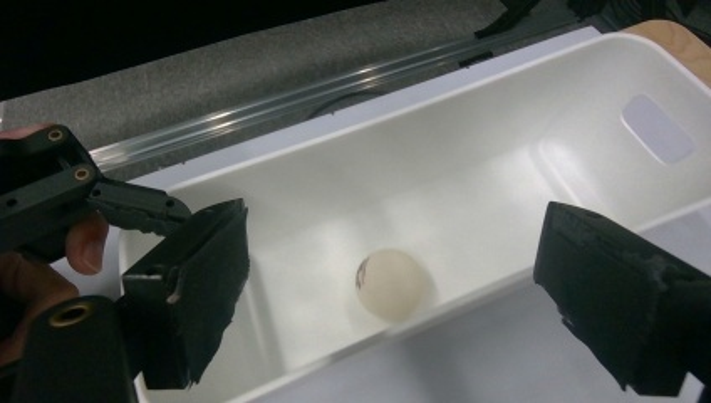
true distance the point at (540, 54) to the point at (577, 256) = 30.1 centimetres
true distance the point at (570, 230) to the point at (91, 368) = 9.0 centimetres
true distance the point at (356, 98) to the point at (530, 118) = 97.1 centimetres
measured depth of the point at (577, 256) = 7.8 centimetres
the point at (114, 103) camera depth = 120.8 centimetres
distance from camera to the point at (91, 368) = 5.0 centimetres
